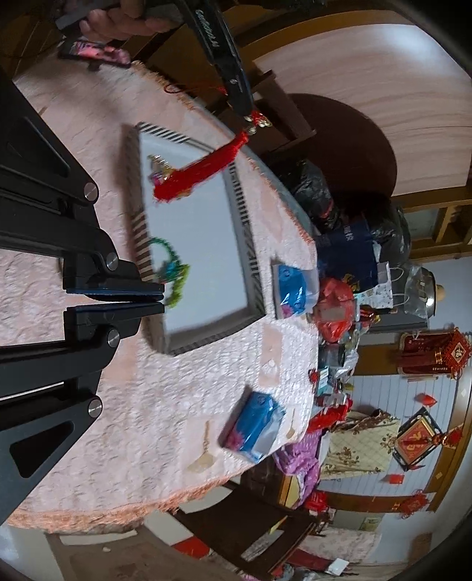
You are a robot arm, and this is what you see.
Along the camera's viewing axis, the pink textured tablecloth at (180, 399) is 295 millimeters out.
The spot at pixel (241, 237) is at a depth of 421 millimeters.
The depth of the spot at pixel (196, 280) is 341 millimeters.
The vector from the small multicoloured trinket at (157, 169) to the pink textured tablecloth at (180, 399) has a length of 346 millimeters.
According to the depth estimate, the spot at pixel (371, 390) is 1974 millimeters from the camera.
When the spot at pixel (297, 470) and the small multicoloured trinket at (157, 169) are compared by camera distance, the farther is the spot at pixel (297, 470).
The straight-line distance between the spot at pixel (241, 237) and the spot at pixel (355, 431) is 2759 millimeters.
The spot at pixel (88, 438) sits 187 millimeters from the camera.
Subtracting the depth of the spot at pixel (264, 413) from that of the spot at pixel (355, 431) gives 1482 millimeters.
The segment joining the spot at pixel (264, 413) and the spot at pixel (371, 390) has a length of 2564 millimeters.
